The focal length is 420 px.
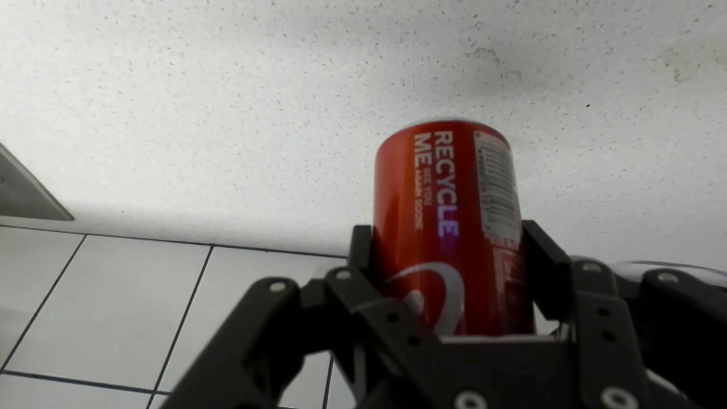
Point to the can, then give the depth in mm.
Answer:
(443, 216), 136 mm

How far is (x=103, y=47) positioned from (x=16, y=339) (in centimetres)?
42.5

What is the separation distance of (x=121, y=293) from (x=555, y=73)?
59.4cm

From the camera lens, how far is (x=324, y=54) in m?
0.335

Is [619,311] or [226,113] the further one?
[226,113]

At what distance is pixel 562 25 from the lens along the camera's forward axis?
292 mm

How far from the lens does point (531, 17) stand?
0.954ft

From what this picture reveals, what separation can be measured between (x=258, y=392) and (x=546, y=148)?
0.369m

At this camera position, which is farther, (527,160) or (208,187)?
(208,187)

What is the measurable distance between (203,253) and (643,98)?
564mm

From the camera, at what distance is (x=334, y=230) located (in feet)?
1.793

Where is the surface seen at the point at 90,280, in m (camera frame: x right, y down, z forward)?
(-0.391, 0.106, 0.593)

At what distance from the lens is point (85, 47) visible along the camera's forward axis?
359mm

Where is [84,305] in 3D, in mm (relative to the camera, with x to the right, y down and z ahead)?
(-384, 137, 569)

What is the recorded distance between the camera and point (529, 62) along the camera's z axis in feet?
1.046

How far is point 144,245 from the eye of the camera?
2.064 ft

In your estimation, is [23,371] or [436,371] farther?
[23,371]

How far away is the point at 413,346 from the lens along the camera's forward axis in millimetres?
87
